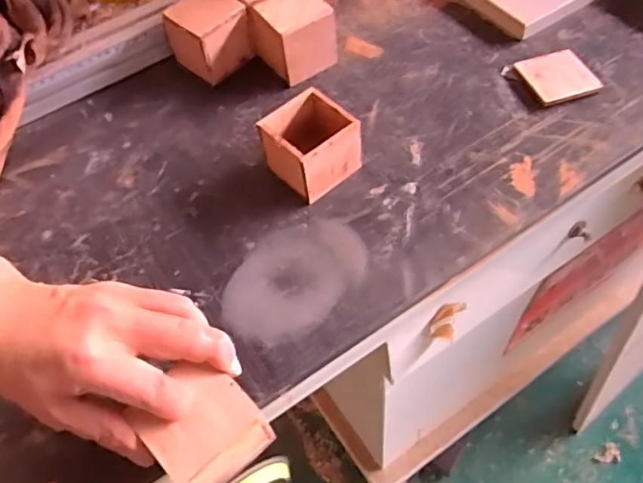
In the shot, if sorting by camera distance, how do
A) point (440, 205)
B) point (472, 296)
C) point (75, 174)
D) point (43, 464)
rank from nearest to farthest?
point (43, 464), point (440, 205), point (75, 174), point (472, 296)

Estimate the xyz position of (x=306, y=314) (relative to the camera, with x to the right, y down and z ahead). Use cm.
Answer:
(-1.2, 5.5, 43.8)

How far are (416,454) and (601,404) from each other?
43.1cm

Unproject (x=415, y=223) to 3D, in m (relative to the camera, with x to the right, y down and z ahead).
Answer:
(0.078, -0.015, 0.479)

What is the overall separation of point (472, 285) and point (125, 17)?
1.486ft

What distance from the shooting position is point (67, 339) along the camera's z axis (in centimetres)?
31.8

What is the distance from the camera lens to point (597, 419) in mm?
1180

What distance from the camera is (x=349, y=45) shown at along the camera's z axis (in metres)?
0.600

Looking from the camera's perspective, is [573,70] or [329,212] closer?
[329,212]

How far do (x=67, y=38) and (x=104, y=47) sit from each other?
0.037m

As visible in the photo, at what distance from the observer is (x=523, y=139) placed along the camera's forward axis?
0.520 m

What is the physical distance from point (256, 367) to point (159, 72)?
13.96 inches

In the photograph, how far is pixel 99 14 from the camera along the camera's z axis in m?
0.607

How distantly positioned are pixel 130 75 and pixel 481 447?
95.2cm

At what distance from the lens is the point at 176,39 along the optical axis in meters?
0.576

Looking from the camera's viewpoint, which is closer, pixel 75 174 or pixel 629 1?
pixel 75 174

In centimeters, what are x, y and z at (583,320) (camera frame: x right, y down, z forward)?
(50.7, 15.2, 111.3)

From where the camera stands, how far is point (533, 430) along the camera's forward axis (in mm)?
1205

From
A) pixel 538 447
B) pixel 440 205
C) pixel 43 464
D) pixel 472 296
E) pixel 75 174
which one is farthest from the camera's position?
pixel 538 447

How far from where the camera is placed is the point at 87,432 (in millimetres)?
336

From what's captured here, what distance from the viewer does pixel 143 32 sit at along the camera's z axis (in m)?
0.582

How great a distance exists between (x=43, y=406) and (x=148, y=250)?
166mm

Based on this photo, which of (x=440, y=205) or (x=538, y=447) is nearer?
(x=440, y=205)
